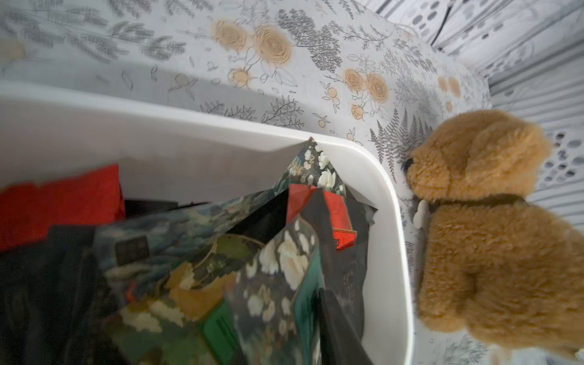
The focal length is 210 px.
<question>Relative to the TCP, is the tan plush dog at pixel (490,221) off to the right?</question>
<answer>yes</answer>
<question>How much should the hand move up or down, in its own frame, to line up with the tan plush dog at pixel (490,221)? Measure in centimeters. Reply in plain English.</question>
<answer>For the arm to point straight at the tan plush dog at pixel (490,221), its up/down shift in the end effector's frame is 3.9cm down.</answer>
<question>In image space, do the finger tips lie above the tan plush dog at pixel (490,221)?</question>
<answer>No.</answer>
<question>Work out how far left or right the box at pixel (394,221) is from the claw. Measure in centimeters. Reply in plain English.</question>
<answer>Measured left/right from the fingertips, the box at pixel (394,221) sits 7.6cm right.</answer>
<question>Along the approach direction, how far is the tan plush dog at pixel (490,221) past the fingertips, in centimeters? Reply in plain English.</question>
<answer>The approach-axis offset between the TCP and the tan plush dog at pixel (490,221) is 10.9cm.</answer>
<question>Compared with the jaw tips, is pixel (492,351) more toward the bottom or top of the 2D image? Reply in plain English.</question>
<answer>Pixel (492,351) is closer to the bottom edge than the jaw tips.</answer>
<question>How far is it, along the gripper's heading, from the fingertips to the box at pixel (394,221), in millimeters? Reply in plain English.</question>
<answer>In the gripper's forward direction, the gap from the tips to the box at pixel (394,221) measures 67mm.</answer>
